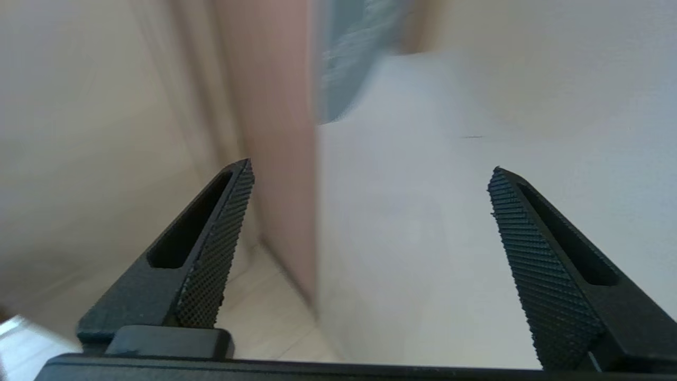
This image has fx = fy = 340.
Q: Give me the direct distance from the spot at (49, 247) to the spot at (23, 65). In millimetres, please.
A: 309
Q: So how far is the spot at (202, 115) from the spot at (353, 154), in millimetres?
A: 399
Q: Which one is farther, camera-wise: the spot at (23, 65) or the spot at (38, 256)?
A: spot at (38, 256)
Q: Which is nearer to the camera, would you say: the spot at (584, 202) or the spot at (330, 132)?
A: spot at (584, 202)
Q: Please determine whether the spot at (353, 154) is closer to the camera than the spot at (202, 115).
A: yes
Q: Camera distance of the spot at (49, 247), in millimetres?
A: 559
